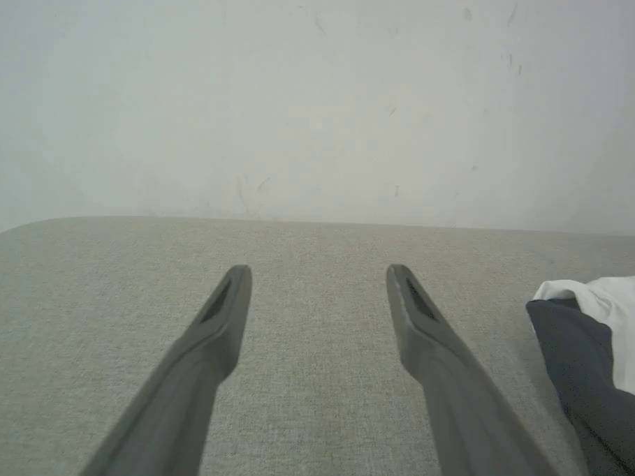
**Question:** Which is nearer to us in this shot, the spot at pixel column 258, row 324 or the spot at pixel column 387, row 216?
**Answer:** The spot at pixel column 258, row 324 sits closer.

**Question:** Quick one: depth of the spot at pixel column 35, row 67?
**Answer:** The camera is 461 millimeters from the spot at pixel column 35, row 67.

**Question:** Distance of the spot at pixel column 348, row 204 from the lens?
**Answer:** 584 millimeters.

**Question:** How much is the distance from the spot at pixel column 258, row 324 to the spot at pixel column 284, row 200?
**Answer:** Around 338 millimeters, point to point.

